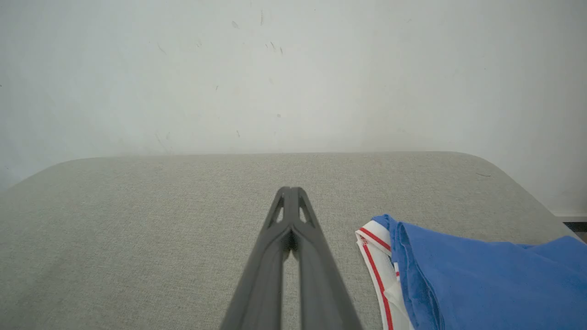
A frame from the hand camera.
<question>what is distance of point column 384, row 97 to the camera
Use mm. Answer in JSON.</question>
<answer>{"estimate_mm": 553}</answer>
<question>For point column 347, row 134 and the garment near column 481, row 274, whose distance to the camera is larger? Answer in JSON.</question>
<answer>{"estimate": "point column 347, row 134"}</answer>
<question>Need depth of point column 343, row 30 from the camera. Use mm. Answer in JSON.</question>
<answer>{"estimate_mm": 484}</answer>
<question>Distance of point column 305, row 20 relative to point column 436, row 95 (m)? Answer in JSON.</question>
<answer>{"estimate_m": 0.352}</answer>
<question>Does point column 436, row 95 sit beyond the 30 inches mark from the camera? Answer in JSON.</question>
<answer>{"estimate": false}</answer>
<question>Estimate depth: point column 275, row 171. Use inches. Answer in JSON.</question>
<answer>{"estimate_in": 16.6}</answer>
